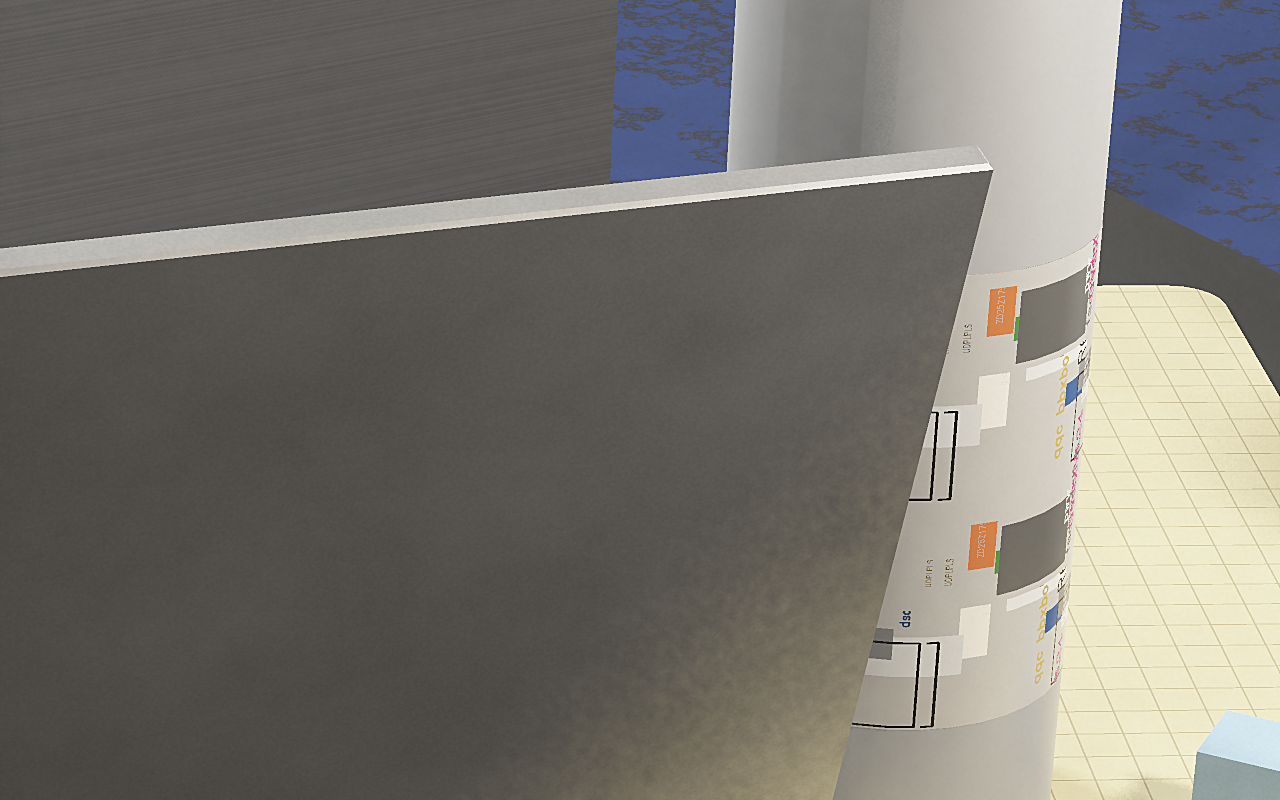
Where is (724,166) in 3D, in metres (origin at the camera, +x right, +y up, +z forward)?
(0.071, 0.195, 3.920)

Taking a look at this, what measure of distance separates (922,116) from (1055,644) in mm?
150

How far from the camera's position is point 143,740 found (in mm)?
972

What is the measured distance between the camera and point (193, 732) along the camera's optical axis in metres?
0.976

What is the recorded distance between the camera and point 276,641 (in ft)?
3.172

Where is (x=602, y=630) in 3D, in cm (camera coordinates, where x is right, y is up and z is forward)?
(-0.8, -4.9, 100.0)

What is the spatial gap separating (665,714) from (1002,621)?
0.108 metres

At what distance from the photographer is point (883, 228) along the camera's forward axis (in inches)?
37.44

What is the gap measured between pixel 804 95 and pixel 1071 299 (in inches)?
3.21

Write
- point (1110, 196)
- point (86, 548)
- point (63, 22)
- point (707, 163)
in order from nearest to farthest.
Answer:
point (86, 548), point (1110, 196), point (63, 22), point (707, 163)

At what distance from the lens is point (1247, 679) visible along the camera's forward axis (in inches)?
48.09

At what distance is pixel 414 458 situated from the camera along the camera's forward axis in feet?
3.105

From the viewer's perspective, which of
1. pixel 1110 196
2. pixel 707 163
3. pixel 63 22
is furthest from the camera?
pixel 707 163

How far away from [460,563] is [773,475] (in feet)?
0.228

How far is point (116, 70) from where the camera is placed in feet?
5.469

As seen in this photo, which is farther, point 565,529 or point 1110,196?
point 1110,196

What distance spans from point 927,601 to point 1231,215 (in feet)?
9.251

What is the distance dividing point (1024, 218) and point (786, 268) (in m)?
0.122

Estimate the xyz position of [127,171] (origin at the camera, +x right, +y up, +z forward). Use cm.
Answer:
(-18.4, 8.2, 168.5)

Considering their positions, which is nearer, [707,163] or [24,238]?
[24,238]

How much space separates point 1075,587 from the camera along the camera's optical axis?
126.7cm

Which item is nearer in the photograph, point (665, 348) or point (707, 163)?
point (665, 348)

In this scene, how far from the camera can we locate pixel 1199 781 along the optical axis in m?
1.133
